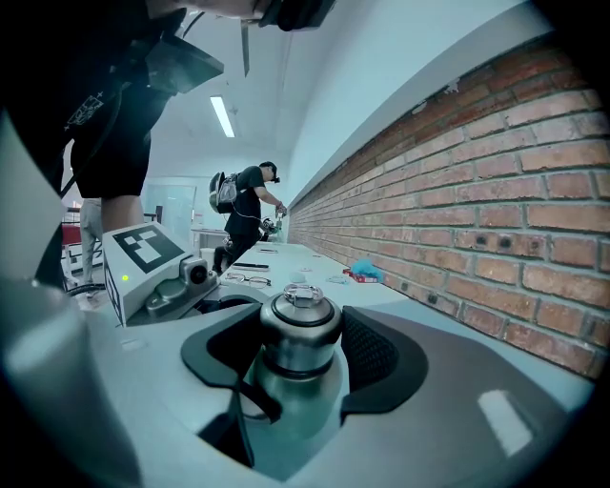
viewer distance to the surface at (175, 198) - 290 centimeters
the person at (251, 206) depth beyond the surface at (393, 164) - 74 centimeters
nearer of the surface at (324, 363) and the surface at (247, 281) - the surface at (324, 363)
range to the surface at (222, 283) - 15 centimeters
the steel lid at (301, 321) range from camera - 7 centimeters
